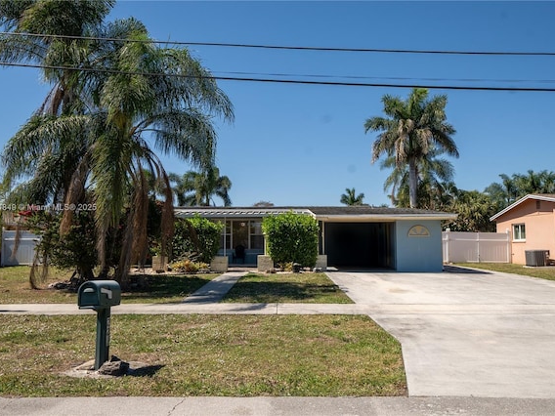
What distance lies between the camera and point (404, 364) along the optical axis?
6.16 m

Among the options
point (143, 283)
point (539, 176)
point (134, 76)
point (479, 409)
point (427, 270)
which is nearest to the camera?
point (479, 409)

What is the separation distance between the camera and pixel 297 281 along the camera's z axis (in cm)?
1605

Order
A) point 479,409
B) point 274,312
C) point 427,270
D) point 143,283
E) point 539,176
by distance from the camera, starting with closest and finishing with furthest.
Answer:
point 479,409
point 274,312
point 143,283
point 427,270
point 539,176

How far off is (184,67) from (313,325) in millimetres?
7949

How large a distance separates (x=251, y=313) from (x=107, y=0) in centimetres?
1131

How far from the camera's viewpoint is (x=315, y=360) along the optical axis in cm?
631

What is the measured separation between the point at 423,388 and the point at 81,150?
12.2 meters

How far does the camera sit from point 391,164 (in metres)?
37.0

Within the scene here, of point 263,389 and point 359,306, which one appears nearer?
point 263,389

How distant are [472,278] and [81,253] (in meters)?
13.8

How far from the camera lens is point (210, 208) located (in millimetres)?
25384

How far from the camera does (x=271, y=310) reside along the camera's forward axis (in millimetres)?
10370

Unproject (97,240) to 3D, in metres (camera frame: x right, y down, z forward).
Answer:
(-5.09, 0.92, 13.34)

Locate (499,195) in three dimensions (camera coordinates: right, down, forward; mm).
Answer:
(27175, -1491, 57014)

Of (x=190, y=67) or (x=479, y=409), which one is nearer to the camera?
(x=479, y=409)

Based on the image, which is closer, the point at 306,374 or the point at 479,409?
the point at 479,409

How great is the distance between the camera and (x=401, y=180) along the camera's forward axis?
3705cm

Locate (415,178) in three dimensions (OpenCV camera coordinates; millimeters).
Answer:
(10159, -2188, 34355)

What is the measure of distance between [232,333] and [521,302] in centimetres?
773

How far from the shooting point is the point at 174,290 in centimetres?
1411

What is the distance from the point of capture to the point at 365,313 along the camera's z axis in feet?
32.6

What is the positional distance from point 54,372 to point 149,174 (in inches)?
359
